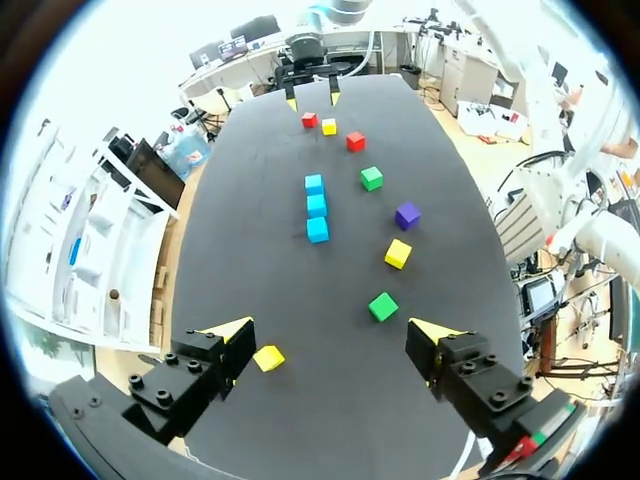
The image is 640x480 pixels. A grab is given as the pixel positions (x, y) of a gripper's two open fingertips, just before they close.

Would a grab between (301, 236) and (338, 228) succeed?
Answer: Yes

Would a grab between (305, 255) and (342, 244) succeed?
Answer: No

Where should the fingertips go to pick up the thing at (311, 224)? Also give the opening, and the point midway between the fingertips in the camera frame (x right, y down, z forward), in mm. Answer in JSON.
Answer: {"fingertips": [[305, 235], [334, 229]], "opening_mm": 52, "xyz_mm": [-18, -21, 363]}

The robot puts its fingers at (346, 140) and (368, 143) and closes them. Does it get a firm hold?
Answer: Yes

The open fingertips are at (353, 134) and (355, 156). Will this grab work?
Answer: Yes

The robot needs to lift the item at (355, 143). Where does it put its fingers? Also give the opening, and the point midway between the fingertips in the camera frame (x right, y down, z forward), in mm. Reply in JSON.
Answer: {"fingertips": [[342, 151], [368, 138]], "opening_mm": 75, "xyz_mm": [58, -228, 440]}

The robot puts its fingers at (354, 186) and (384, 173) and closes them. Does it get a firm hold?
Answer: Yes

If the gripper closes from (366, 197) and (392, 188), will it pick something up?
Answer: No

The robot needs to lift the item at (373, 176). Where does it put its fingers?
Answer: [[354, 182], [388, 180]]

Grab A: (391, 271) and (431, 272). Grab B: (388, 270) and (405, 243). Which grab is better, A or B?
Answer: B

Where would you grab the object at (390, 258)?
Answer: [[382, 249], [410, 263]]

